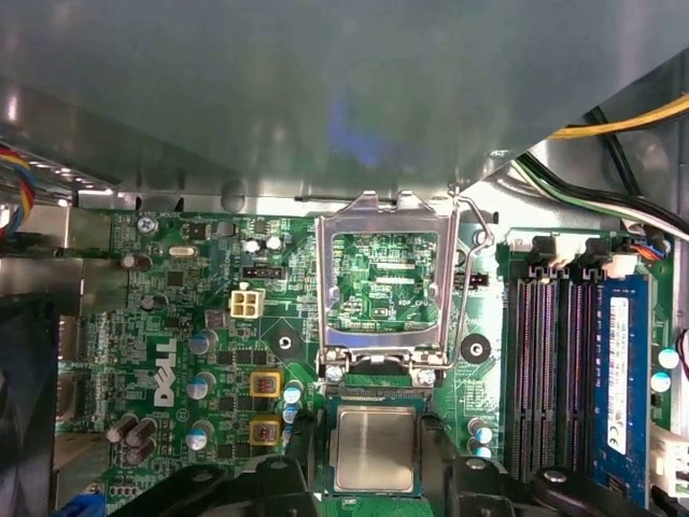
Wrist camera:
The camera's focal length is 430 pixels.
What distance separates the spot at (556, 417) from the camera, in cm? Reply in plain English.
Maybe 16.7cm.

depth from camera for the spot at (157, 389)
(in cm) Reply in plain English.
Estimated at 16.7cm.

Is the spot at (118, 401) or the spot at (130, 88) the nearer one? Reply in plain English.
That would be the spot at (130, 88).

Range to the spot at (304, 368), in cm? Reply in plain English.
16.8cm from the camera.

depth of the spot at (271, 425)
(in cm) Reply in plain English.
It's roughly 15.9cm from the lens.

Say the depth of the spot at (633, 180). (in cm) Reply in plain English.
It's roughly 17.9cm from the lens.

